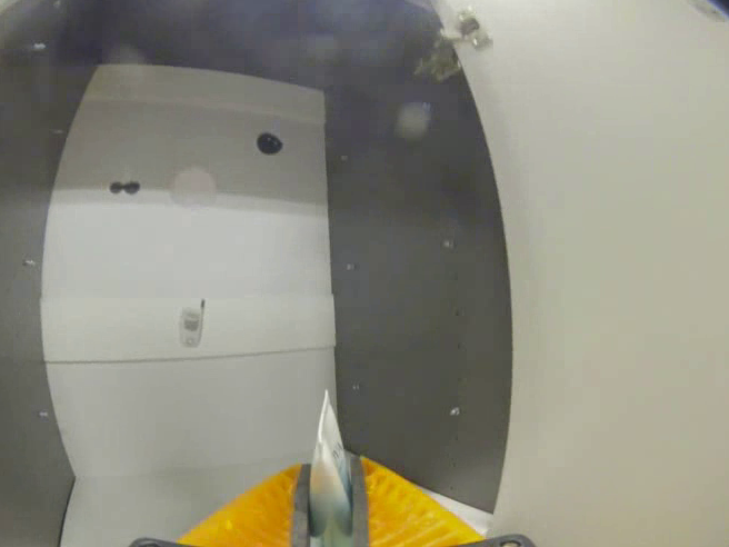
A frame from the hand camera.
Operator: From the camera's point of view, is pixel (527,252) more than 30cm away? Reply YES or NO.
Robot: NO
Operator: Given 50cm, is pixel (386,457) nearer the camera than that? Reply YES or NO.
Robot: YES
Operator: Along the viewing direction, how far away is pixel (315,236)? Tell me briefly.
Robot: In this image, the depth of pixel (315,236) is roughly 50.4cm.
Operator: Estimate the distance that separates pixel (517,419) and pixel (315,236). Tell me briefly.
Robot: The segment joining pixel (517,419) and pixel (315,236) has a length of 37.9cm.
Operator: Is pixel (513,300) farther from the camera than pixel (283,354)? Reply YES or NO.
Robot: NO
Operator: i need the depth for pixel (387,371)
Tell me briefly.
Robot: The camera is separated from pixel (387,371) by 39.2cm.
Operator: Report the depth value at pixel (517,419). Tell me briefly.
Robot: The camera sees pixel (517,419) at a depth of 23.6cm.
